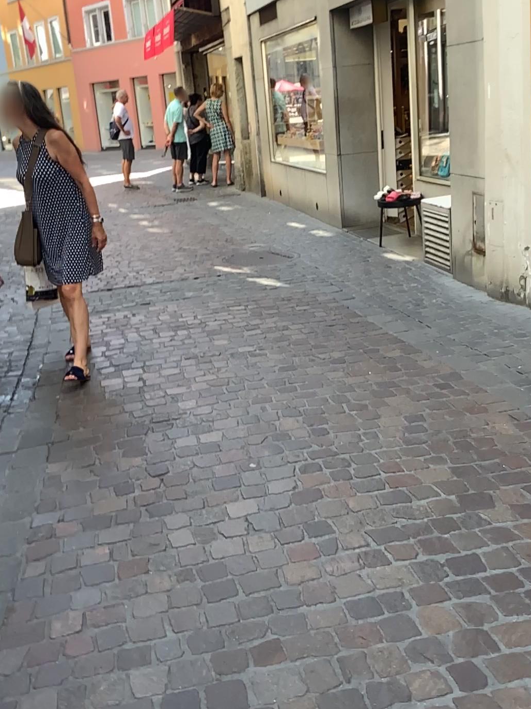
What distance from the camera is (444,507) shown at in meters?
2.86

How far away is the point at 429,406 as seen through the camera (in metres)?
3.79

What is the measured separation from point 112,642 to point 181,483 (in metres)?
0.96

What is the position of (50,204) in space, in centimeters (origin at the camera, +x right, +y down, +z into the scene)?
(-118, -82, 447)

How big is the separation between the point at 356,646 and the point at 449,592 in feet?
1.16

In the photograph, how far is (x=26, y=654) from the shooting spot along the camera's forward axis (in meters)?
2.29

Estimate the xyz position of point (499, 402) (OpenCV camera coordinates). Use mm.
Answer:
(1055, 214, 3770)

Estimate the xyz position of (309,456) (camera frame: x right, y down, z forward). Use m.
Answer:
(0.18, 0.41, 3.35)

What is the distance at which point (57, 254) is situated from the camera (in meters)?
4.57

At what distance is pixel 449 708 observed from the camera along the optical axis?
196cm

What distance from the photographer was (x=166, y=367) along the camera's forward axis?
182 inches

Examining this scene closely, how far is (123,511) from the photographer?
3040 mm

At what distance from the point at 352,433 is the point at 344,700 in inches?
63.7

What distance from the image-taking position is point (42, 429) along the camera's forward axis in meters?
3.91

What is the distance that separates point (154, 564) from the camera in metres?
2.66
